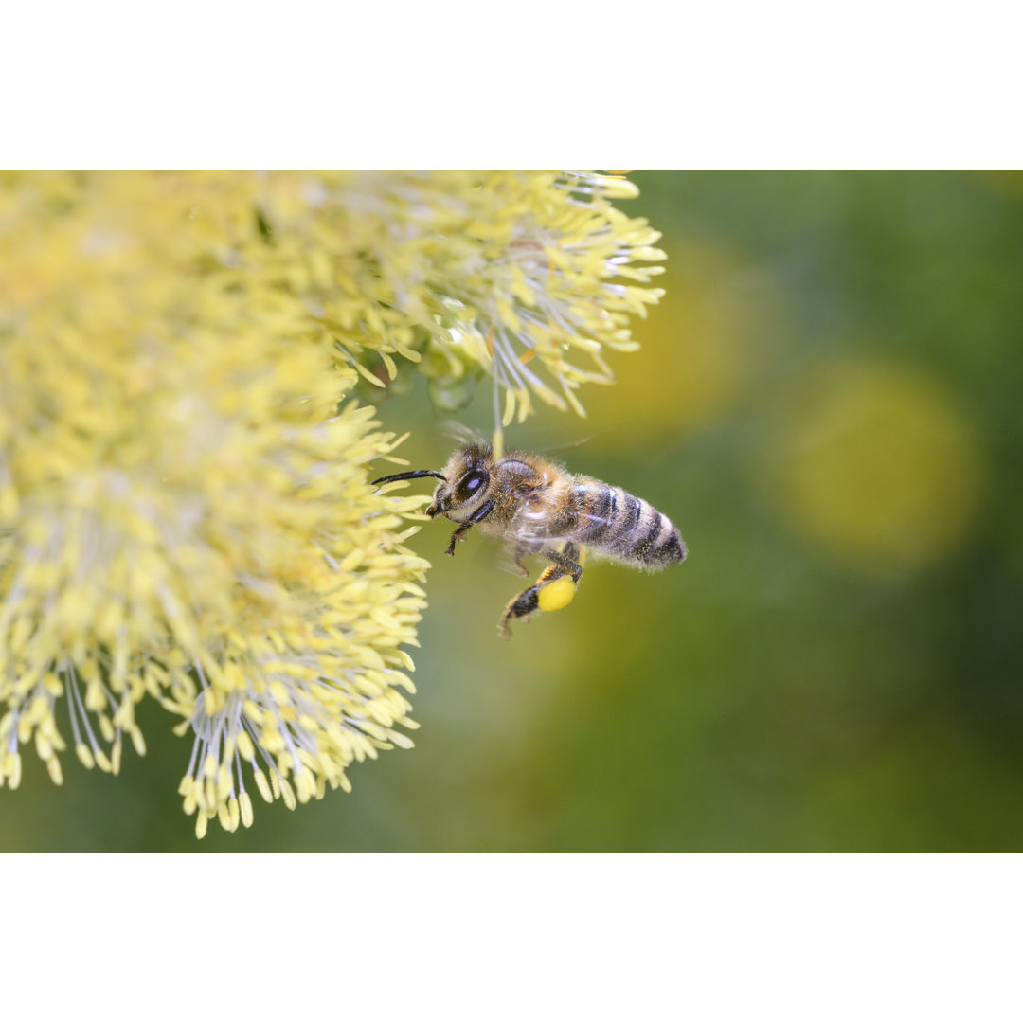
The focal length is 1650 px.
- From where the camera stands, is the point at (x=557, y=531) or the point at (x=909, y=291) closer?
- The point at (x=557, y=531)
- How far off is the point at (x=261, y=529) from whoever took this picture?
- 7.1cm
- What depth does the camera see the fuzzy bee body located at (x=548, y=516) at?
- 8.3cm
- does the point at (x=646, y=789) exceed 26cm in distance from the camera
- No
